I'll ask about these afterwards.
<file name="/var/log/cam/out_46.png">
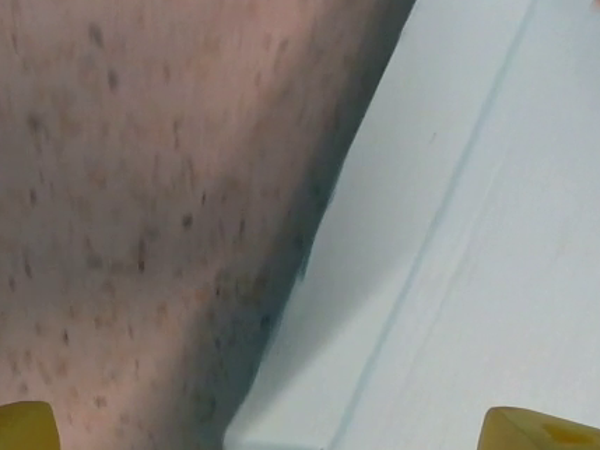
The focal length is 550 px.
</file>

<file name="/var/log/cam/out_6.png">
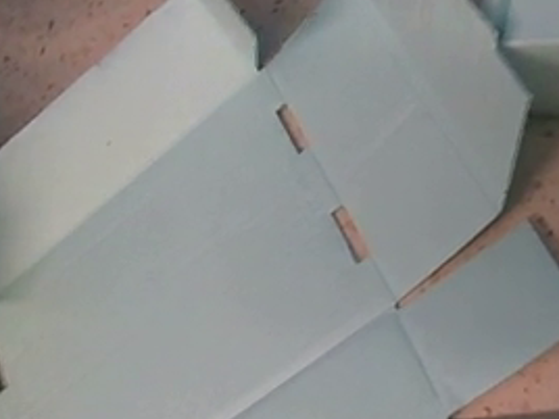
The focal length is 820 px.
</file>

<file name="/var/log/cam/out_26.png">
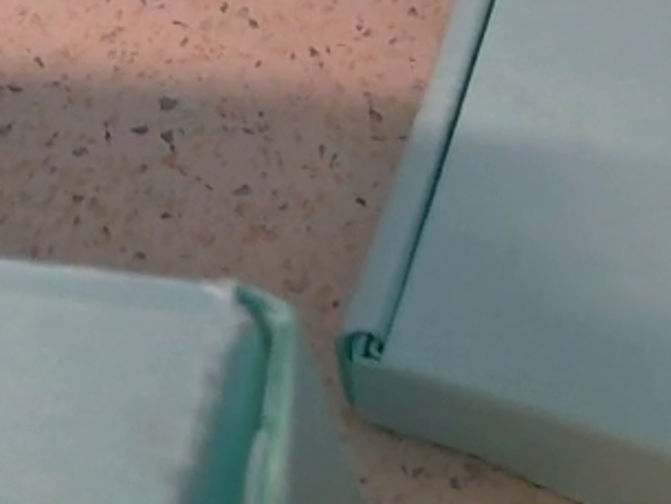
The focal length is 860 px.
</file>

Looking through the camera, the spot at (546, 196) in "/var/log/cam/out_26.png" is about 14 centimeters away.
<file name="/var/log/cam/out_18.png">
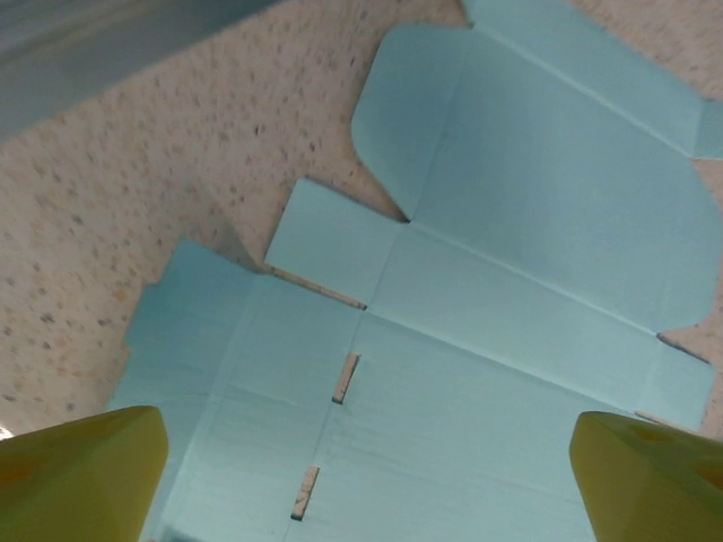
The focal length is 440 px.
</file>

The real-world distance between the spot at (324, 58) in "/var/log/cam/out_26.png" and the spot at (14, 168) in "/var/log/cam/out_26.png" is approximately 8 centimeters.
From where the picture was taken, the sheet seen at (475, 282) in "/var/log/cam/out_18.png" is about 19 centimeters away.
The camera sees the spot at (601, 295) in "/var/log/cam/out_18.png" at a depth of 21 centimeters.
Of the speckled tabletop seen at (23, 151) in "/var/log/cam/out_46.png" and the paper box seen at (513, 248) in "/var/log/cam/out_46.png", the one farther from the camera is the paper box.
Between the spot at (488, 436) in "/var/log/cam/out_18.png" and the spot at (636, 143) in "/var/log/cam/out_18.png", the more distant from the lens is the spot at (636, 143) in "/var/log/cam/out_18.png".
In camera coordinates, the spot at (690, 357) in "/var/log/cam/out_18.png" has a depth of 23 centimeters.
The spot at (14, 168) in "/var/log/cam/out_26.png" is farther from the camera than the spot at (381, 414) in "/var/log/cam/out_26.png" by 4 centimeters.
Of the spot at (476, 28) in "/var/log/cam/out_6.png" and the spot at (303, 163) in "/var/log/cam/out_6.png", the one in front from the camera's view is the spot at (476, 28) in "/var/log/cam/out_6.png".
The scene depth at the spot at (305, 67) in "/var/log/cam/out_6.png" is 28 centimeters.
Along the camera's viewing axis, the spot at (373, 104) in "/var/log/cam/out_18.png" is 18 centimeters out.
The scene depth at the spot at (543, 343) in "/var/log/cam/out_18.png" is 20 centimeters.
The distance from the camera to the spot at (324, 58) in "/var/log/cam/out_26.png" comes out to 20 centimeters.
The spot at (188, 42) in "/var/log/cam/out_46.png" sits 14 centimeters from the camera.
